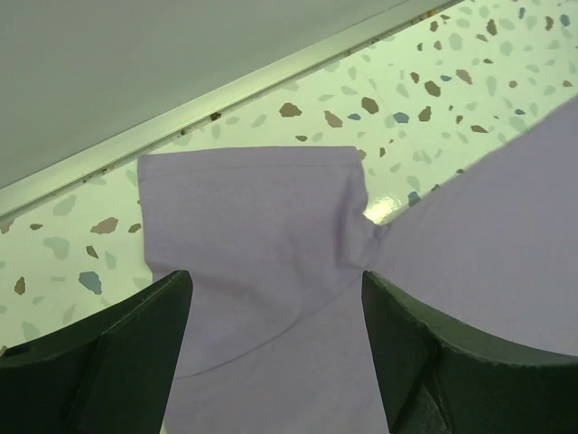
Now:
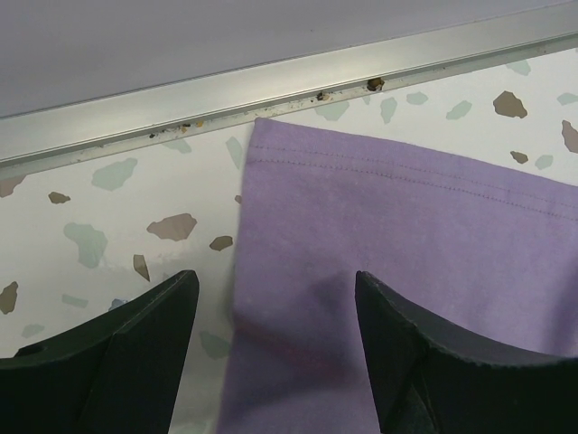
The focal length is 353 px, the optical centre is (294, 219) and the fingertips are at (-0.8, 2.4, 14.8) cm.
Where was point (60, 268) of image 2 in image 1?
[45, 264]
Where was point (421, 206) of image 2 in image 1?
[245, 181]
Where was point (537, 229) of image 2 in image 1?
[318, 176]
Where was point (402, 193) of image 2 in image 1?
[231, 176]
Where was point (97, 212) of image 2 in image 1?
[60, 228]
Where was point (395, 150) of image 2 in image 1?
[223, 153]
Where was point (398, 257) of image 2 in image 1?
[238, 211]
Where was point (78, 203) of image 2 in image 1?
[47, 227]
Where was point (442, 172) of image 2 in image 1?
[254, 158]
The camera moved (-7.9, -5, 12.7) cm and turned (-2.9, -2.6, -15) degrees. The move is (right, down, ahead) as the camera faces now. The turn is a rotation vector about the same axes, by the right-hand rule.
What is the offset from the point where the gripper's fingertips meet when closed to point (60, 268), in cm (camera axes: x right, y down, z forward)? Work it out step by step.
In image 1: (45, 264)
Lens distortion: small
Without the rotation = (45, 264) rotated by (2.9, 2.6, 15) degrees = (68, 183)
Disparity in y = 183 - 268 = -85 px
Pixels from centre = 183 - 219 = -36 px
Depth = (focal length * move down - pixels from centre * move ahead) / disparity = (353 * (-5) - (-36) * 12.7) / (-85) = (-1765 - (-457.2)) / (-85) = -1307.8 / (-85) = 15.4 cm
Right of the camera ≈ -10.4 cm
Down from the camera ≈ 2.2 cm
Offset = (right, down, depth) - fingertips = (-10.4, 2.2, 15.4) - (-0.8, 2.4, 14.8) = (-9.6, -0.2, 0.6) cm
Between the fingers? no
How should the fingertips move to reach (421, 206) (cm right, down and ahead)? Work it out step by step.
In image 1: (245, 181)
Lens distortion: small
Without the rotation = (245, 181) rotated by (2.9, 2.6, 15) degrees = (275, 154)
Disparity in x = 275 - 421 = -146 px
Pixels from centre = 275 - 294 = -19 px
Depth = (focal length * move right - pixels from centre * move ahead) / disparity = (353 * (-7.9) - (-19) * 12.7) / (-146) = (-2788.7 - (-241.3)) / (-146) = -2547.4 / (-146) = 17.4 cm
Right of the camera = (x - centre x) * depth / focal length = (421 - 294) * 17.4 / 353 = 6.3 cm
Down from the camera = (y - centre y) * depth / focal length = (206 - 219) * 17.4 / 353 = -0.6 cm
Offset = (right, down, depth) - fingertips = (6.3, -0.6, 17.4) - (-0.8, 2.4, 14.8) = (7.1, -3.0, 2.6) cm
Between the fingers? no
